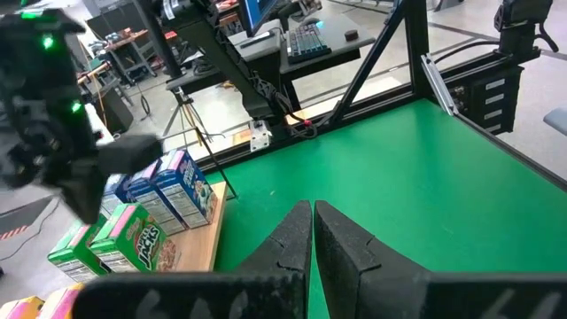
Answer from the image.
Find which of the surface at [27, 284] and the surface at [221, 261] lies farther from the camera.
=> That would be the surface at [27, 284].
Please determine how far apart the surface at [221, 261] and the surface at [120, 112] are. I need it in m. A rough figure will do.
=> Close to 4.1 m.
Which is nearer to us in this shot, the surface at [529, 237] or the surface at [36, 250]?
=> The surface at [529, 237] is closest.
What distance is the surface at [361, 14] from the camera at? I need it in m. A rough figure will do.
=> Maybe 4.7 m.
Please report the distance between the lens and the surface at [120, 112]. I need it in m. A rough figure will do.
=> Estimated at 3.9 m.
